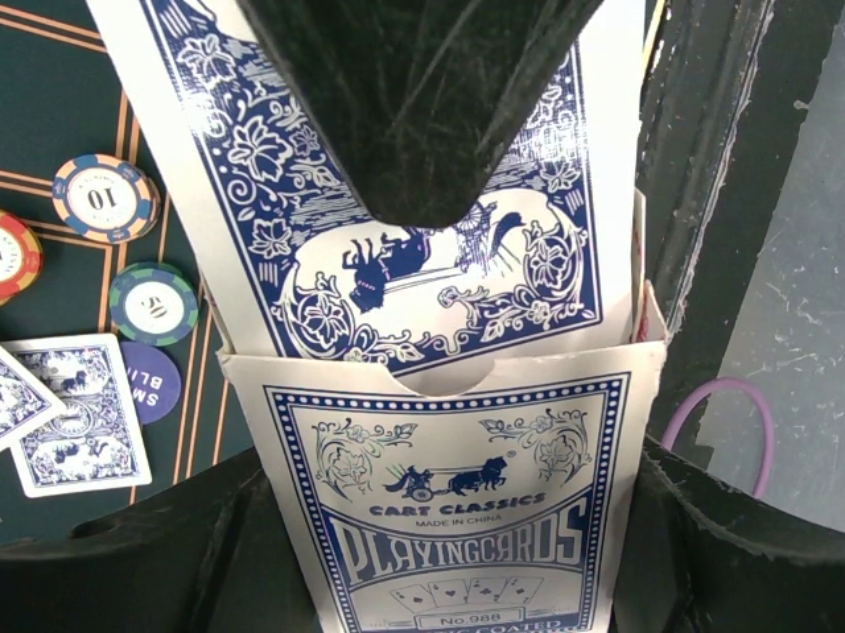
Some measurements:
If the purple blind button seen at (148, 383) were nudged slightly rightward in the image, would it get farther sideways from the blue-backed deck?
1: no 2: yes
1
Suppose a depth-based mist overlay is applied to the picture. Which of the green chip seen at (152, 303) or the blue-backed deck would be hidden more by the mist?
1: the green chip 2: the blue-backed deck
1
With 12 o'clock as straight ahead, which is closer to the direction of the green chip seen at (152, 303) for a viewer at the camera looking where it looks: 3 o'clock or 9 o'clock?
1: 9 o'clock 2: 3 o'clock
1
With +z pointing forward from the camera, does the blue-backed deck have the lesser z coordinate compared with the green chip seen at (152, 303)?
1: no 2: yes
2
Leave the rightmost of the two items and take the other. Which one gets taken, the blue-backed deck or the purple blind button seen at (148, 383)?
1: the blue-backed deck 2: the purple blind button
2
